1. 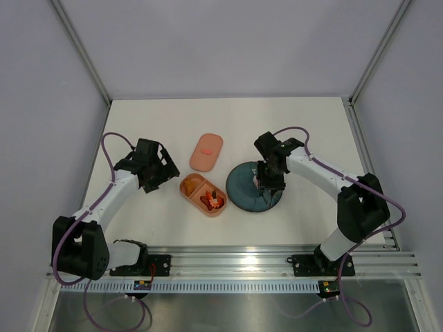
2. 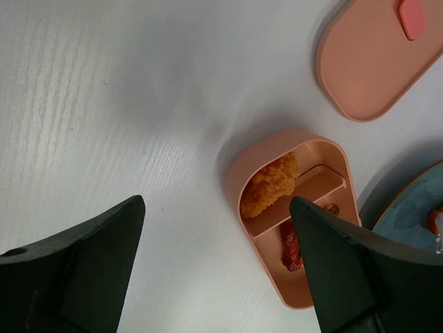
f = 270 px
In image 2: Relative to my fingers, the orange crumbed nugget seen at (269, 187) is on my right.
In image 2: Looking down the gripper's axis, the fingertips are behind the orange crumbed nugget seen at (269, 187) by 4.6 centimetres.
